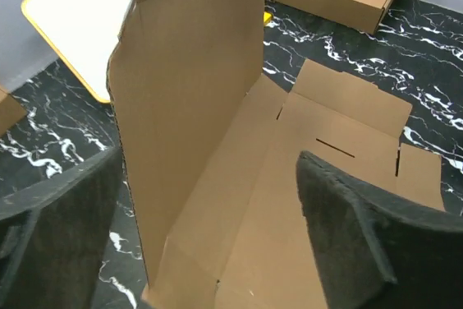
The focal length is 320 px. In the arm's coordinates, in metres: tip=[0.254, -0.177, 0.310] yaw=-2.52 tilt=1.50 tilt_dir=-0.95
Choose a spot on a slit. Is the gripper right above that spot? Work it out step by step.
Slit: pixel (318, 140)
Where the gripper would land: (222, 278)
Offset right in the image ~ 0.148 m
Offset up in the image ~ 0.186 m
Image right, in the arm's axes = (cos(yaw), sin(yaw)) = (cos(-2.52), sin(-2.52)) = (-0.813, -0.582)
Image up, in the arm's axes = (-sin(yaw), cos(yaw)) = (0.582, -0.813)
Move = offset right * image right + offset up * image up = 0.148 * (-0.813, -0.582) + 0.186 * (0.582, -0.813) = (-0.012, -0.237) m
Target = tip + move = (0.254, -0.177) + (-0.012, -0.237) = (0.242, -0.414) m
Length of the move = sqrt((-0.012)**2 + (-0.237)**2) = 0.237 m
Lined up (within 0.02 m)? 0.237 >= 0.02, so no
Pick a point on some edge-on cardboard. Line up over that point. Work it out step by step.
Edge-on cardboard: pixel (231, 166)
Where the gripper would land: (222, 278)
Offset right in the image ~ 0.014 m
Offset up in the image ~ 0.136 m
Image right, in the arm's axes = (cos(yaw), sin(yaw)) = (cos(-2.52), sin(-2.52)) = (-0.813, -0.582)
Image up, in the arm's axes = (-sin(yaw), cos(yaw)) = (0.582, -0.813)
Move = offset right * image right + offset up * image up = 0.014 * (-0.813, -0.582) + 0.136 * (0.582, -0.813) = (0.068, -0.119) m
Target = tip + move = (0.254, -0.177) + (0.068, -0.119) = (0.322, -0.296) m
Length of the move = sqrt(0.068**2 + (-0.119)**2) = 0.137 m
Lined up before moving (within 0.02 m)? 0.137 >= 0.02, so no
